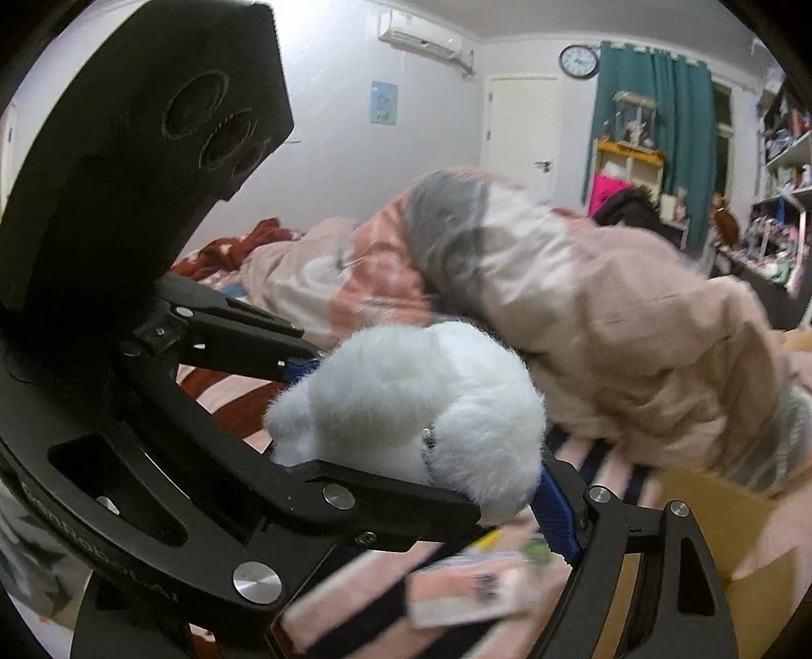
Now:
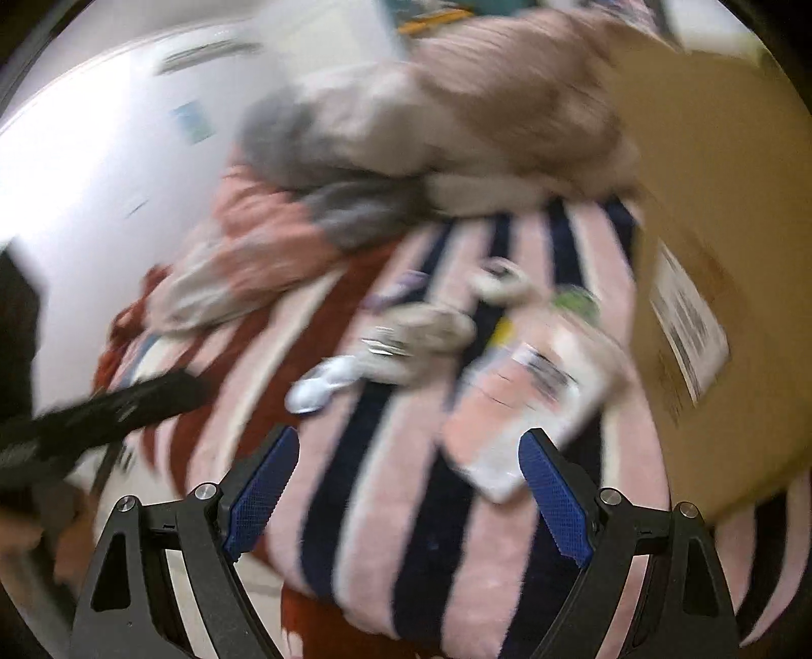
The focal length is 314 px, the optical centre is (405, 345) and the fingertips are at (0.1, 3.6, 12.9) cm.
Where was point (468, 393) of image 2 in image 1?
[439, 570]
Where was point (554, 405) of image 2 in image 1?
[476, 604]
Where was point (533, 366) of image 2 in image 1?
[479, 581]
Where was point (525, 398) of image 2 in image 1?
[465, 591]
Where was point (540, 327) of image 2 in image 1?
[504, 562]
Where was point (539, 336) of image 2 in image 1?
[499, 567]
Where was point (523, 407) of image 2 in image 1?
[461, 594]
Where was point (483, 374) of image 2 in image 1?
[454, 566]
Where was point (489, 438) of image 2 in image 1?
[433, 598]
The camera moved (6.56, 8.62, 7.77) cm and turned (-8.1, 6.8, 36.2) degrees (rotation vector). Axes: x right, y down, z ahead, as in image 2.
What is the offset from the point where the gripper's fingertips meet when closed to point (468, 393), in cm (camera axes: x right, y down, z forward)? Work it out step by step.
Match in image 1: (439, 570)
Lens distortion: too large to triangulate
Depth ≈ 16.5 cm
Right of the camera = (x - centre x) · depth / focal length = (468 - 405) · 16.5 / 314 = 3.3 cm
Down from the camera = (y - centre y) · depth / focal length = (393 - 345) · 16.5 / 314 = 2.5 cm
Offset = (right, down, depth) - fingertips = (3.3, 2.5, 16.5) - (0.1, 3.6, 12.9) = (3.2, -1.1, 3.6) cm
Would the fingertips close on that exact spot? no
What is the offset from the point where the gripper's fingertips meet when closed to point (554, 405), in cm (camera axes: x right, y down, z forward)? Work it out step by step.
Match in image 1: (476, 604)
Lens distortion: too large to triangulate
Depth ≈ 14.4 cm
Right of the camera ≈ 7.6 cm
Down from the camera ≈ 3.0 cm
Offset = (right, down, depth) - fingertips = (7.6, 3.0, 14.4) - (0.1, 3.6, 12.9) = (7.5, -0.6, 1.5) cm
Would the fingertips close on that exact spot? no
